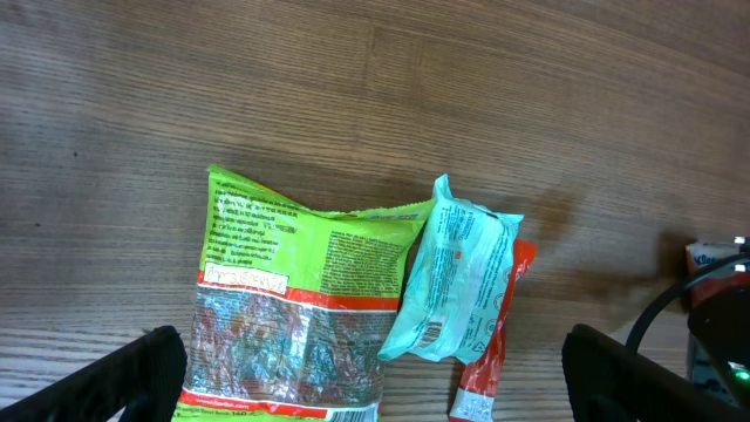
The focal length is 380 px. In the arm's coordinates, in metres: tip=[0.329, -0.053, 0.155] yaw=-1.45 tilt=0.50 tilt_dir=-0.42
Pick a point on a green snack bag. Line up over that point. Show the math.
Green snack bag: pixel (300, 274)
Spot straight below the gripper: (313, 259)
Gap right in the image ≈ -0.007 m
Gap up in the image ≈ -0.009 m
Image right, in the arm's axes = (cos(yaw), sin(yaw)) = (cos(-1.45), sin(-1.45)) = (0.121, -0.993)
Image up, in the arm's axes = (-sin(yaw), cos(yaw)) = (0.993, 0.121)
Move = gap right · image right + gap up · image up = -0.007 · (0.121, -0.993) + (-0.009) · (0.993, 0.121) = (-0.010, 0.006) m
New position = tip + move = (0.329, -0.053) + (-0.010, 0.006) = (0.319, -0.047) m
Distance to move = √((-0.010)² + 0.006²) = 0.012 m
Lined up to begin with (within 0.02 m)? 0.012 < 0.02, so yes
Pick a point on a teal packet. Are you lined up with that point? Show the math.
Teal packet: pixel (443, 327)
Spot straight below the gripper: (313, 259)
Gap right in the image ≈ 0.084 m
Gap up in the image ≈ -0.046 m
Image right, in the arm's axes = (cos(yaw), sin(yaw)) = (cos(-1.45), sin(-1.45)) = (0.121, -0.993)
Image up, in the arm's axes = (-sin(yaw), cos(yaw)) = (0.993, 0.121)
Move = gap right · image right + gap up · image up = 0.084 · (0.121, -0.993) + (-0.046) · (0.993, 0.121) = (-0.036, -0.089) m
New position = tip + move = (0.329, -0.053) + (-0.036, -0.089) = (0.293, -0.142) m
Distance to move = √((-0.036)² + (-0.089)²) = 0.096 m
Lined up (within 0.02 m)? 0.096 ≥ 0.02, so no
